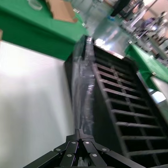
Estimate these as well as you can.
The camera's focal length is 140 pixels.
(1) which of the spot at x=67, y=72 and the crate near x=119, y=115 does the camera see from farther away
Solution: spot at x=67, y=72
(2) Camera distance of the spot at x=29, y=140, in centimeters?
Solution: 33.3
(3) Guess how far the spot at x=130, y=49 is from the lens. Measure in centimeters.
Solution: 184.9
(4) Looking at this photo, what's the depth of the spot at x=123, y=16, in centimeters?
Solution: 656.9
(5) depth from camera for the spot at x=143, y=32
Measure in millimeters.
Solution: 6169
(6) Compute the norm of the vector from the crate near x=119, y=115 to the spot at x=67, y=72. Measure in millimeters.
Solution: 262
